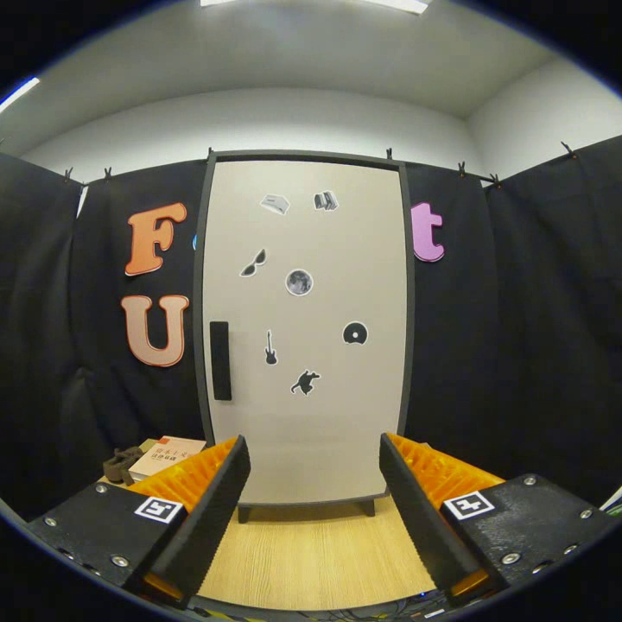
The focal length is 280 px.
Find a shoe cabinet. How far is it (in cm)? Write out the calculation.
Location: (304, 432)
Opposite edges: (199, 329), (411, 329)
Apparent span = 411 - 199 = 212 px
Physical span ≈ 32.4 cm
Distance = focal length · physical span / apparent span = 280 · 32.4 / 212 = 42.8 cm
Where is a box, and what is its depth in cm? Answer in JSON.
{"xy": [166, 455], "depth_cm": 61.6}
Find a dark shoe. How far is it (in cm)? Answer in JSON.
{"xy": [123, 464], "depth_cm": 57.8}
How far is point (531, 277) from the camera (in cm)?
81.8
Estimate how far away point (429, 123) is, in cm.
104.7
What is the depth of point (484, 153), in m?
1.00
